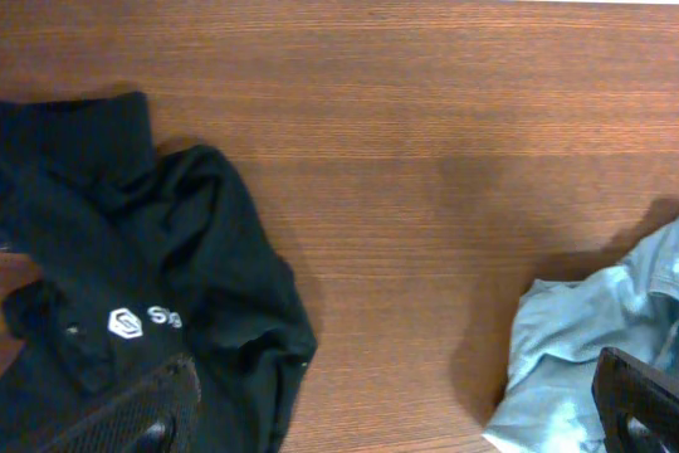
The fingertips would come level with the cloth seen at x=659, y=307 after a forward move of 197 mm.
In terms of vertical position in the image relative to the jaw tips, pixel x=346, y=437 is further down.
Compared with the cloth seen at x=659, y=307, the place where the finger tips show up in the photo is lower.
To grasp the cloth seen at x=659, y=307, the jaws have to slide right.
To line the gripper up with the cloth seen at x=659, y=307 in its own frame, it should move 212 mm to the right and 132 mm down.
